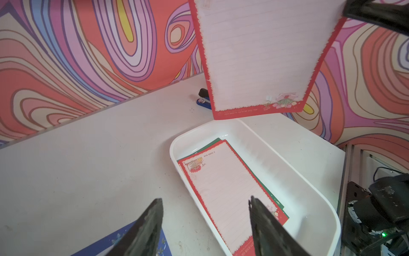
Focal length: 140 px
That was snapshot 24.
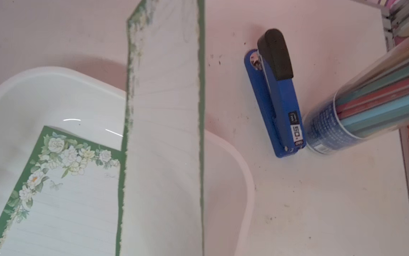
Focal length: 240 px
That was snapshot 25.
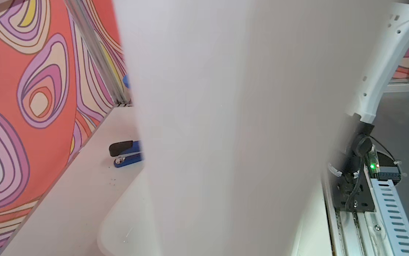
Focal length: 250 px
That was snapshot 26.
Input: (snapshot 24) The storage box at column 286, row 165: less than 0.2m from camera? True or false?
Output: False.
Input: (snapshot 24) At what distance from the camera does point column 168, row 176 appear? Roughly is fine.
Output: 0.37m.
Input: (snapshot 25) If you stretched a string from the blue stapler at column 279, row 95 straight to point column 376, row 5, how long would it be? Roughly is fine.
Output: 0.37m.
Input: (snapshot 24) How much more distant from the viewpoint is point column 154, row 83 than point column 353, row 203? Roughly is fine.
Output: 0.28m.
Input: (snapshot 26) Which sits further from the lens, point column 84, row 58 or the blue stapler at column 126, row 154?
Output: Point column 84, row 58.
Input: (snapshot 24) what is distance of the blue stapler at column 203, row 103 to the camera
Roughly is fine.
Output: 0.60m.
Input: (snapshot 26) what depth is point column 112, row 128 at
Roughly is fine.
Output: 0.87m.
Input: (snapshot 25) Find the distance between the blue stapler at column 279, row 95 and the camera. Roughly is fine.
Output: 0.31m.
